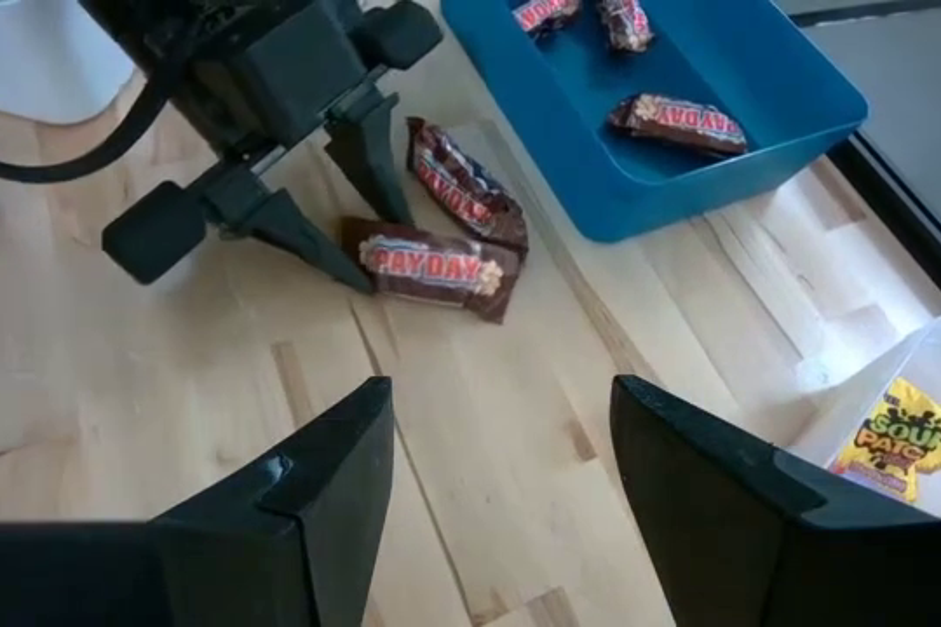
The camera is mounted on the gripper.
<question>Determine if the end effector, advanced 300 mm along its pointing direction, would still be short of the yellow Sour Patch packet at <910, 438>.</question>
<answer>No.</answer>
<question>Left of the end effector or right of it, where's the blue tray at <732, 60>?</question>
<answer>Right.</answer>
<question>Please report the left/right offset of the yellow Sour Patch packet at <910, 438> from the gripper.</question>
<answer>Right by 21.0 cm.</answer>
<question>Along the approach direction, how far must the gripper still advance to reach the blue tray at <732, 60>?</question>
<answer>About 35.4 cm.</answer>
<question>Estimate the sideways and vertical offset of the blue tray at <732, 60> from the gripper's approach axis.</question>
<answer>Right by 18.3 cm, then up by 8.1 cm.</answer>
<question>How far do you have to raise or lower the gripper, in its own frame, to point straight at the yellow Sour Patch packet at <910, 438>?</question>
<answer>Down by 10.2 cm.</answer>
